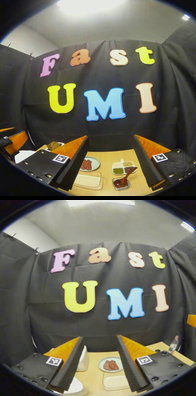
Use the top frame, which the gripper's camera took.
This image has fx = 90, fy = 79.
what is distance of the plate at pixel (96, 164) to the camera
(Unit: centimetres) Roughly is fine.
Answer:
47 centimetres or so.
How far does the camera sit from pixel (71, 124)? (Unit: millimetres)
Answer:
782 millimetres, roughly.
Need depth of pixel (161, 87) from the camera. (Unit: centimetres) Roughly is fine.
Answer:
That's 69 centimetres.
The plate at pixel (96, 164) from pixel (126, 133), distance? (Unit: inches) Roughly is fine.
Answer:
Best guess: 16 inches.
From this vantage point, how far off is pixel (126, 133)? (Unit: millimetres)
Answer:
Roughly 707 millimetres from the viewpoint.
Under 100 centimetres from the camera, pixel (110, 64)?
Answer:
Yes
